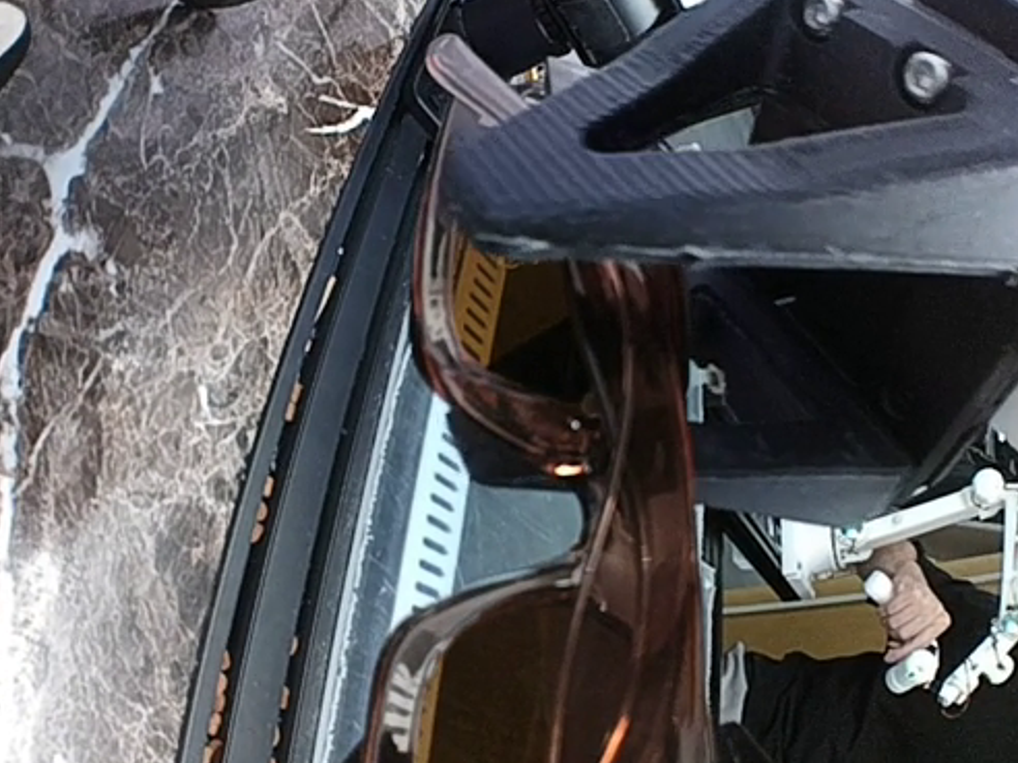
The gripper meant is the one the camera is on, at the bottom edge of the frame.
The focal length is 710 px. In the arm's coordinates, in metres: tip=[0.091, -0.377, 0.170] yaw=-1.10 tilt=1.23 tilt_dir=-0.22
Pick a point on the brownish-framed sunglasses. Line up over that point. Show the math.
Brownish-framed sunglasses: pixel (514, 712)
Where the gripper would land: (75, 681)
Offset right in the picture ≈ -0.033 m (as if seen from straight overhead; perspective puts the point's pixel right of the landing spot)
Offset up in the picture ≈ 0.009 m (as if seen from straight overhead; perspective puts the point's pixel below the landing spot)
Picture right, in the arm's axes = (cos(yaw), sin(yaw)) = (cos(-1.10), sin(-1.10)) = (0.454, -0.891)
Picture up, in the arm's axes = (-sin(yaw), cos(yaw)) = (0.891, 0.454)
Move = offset right * picture right + offset up * picture up = -0.033 * (0.454, -0.891) + 0.009 * (0.891, 0.454) = (-0.007, 0.033) m
Target = tip + move = (0.091, -0.377) + (-0.007, 0.033) = (0.084, -0.344) m
Distance to move = sqrt((-0.007)^2 + 0.033^2) = 0.034 m
Lined up already (within 0.02 m)? 0.034 >= 0.02, so no
